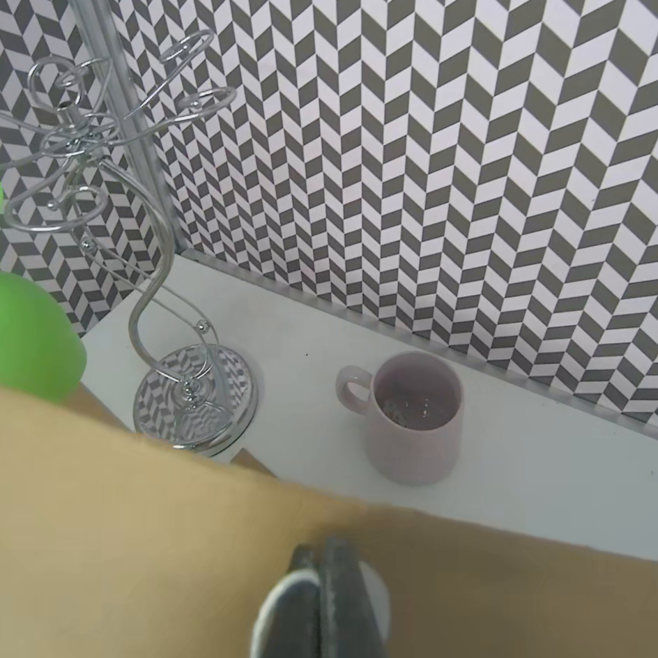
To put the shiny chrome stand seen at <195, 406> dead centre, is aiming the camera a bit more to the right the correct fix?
No
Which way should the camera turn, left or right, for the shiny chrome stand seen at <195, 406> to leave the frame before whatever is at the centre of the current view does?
Right
